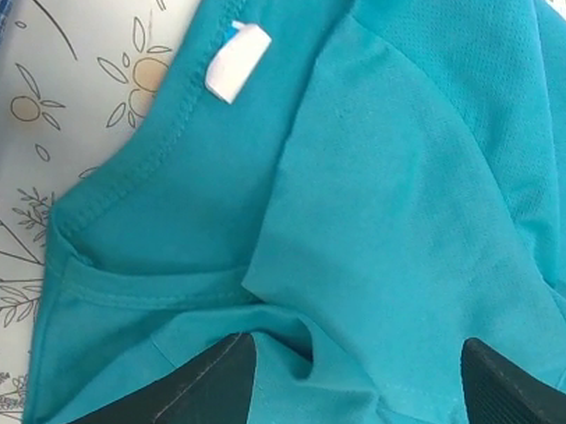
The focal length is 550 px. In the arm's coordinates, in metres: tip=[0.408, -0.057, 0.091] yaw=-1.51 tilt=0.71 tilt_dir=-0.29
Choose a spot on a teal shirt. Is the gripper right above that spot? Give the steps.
Teal shirt: at (432, 173)
Where the gripper would land: (311, 297)
Gap right in the picture ≈ 0.048 m
Gap up in the picture ≈ 0.045 m
Picture right, in the arm's axes = (cos(yaw), sin(yaw)) = (cos(-1.51), sin(-1.51)) = (0.061, -0.998)
Picture up, in the arm's axes = (-sin(yaw), cos(yaw)) = (0.998, 0.061)
Move = gap right · picture right + gap up · picture up = 0.048 · (0.061, -0.998) + 0.045 · (0.998, 0.061) = (0.048, -0.045) m
Target = tip + move = (0.408, -0.057) + (0.048, -0.045) = (0.456, -0.102) m
Length of the move = √(0.048² + (-0.045)²) = 0.066 m
Lined up (within 0.02 m)? 0.066 ≥ 0.02, so no
